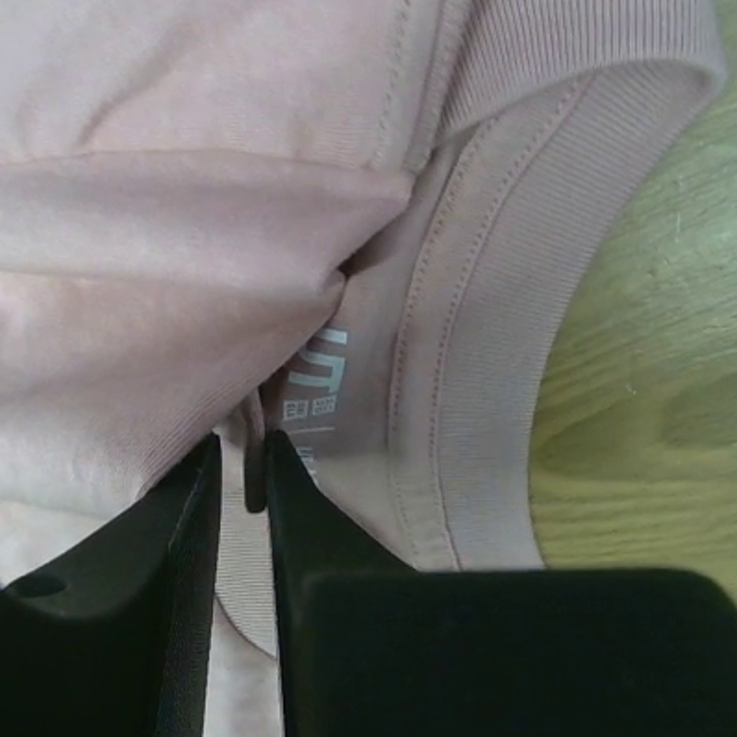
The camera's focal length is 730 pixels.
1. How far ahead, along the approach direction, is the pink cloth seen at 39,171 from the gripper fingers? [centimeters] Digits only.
4.3
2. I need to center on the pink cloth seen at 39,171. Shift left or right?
left
